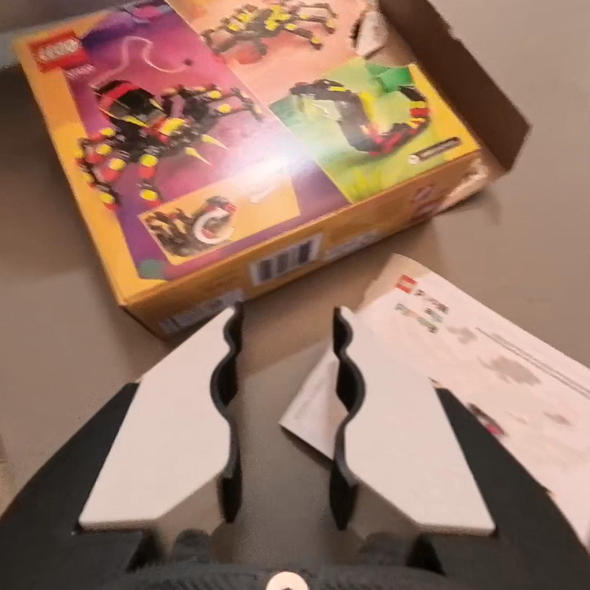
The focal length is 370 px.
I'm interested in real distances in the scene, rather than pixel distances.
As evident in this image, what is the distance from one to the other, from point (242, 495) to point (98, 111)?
0.557ft

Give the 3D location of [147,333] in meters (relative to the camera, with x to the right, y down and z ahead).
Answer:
(-0.070, 0.020, 0.171)

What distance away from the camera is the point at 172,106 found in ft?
0.540

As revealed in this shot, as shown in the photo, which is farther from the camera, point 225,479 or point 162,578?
point 225,479

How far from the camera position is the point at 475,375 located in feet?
0.564

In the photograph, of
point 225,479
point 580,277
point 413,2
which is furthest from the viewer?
point 413,2

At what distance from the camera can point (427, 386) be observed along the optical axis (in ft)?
0.299

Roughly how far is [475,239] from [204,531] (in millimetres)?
191

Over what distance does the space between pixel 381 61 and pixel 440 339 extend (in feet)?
0.520

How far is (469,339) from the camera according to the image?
7.05 inches

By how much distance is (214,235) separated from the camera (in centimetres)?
14.1

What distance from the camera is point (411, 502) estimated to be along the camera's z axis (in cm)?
6.2

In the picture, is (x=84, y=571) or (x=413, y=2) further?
(x=413, y=2)

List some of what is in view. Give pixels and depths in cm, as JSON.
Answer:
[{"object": "white instruction booklet", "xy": [493, 378], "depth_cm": 17.2}, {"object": "box", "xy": [254, 125], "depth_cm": 16.3}]

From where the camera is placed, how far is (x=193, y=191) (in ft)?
0.486

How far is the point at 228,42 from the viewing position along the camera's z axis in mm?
181

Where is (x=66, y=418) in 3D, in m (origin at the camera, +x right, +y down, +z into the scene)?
(-0.100, 0.055, 0.154)

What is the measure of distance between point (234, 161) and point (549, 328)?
0.550 feet
